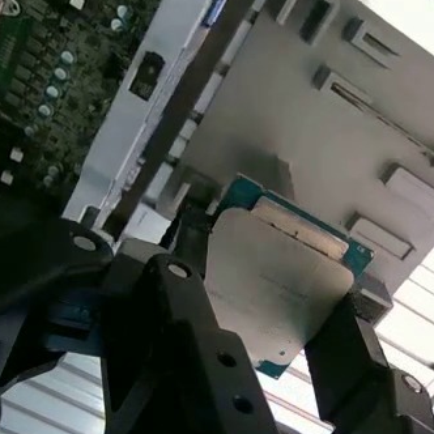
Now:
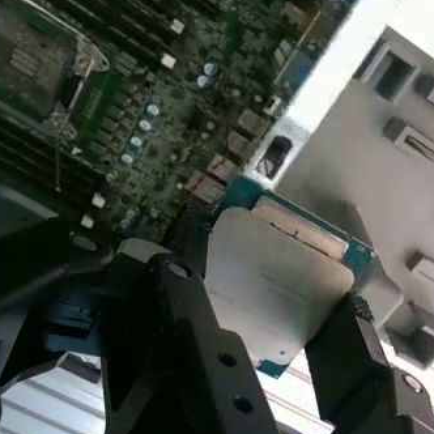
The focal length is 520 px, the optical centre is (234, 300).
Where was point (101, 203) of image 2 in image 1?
[19, 157]
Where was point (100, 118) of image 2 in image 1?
[13, 66]
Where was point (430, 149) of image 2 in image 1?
[358, 98]
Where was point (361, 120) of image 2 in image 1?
[287, 68]
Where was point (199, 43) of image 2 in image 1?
out of view
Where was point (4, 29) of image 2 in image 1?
out of view
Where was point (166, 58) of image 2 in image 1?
out of view
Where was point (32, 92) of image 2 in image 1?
out of view
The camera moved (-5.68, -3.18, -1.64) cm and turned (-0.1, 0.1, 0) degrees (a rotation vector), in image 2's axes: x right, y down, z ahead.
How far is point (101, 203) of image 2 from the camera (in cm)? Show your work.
Match in image 1: (19, 157)
Lens distortion: small
Without the rotation = (19, 157) rotated by (0.1, -0.1, 0) degrees = (18, 156)
Parallax in x = 18 − 101 = -83 px
Pixels from centre = 18 − 234 = -216 px
Depth = (focal length × move right − pixels from centre × move ahead) / parallax = (520 × (-5.68) − (-216) × (-1.64)) / (-83) = (-2953.6 − 354.24) / (-83) = -3307.84 / (-83) = 39.9 cm
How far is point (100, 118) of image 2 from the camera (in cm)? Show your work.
Match in image 1: (13, 66)
Lens distortion: small
Without the rotation = (13, 66) rotated by (0.1, -0.1, 0) degrees = (12, 65)
Parallax in x = 12 − 100 = -88 px
Pixels from centre = 12 − 234 = -222 px
Depth = (focal length × move right − pixels from centre × move ahead) / parallax = (520 × (-5.68) − (-222) × (-1.64)) / (-88) = (-2953.6 − 364.08) / (-88) = -3317.68 / (-88) = 37.7 cm
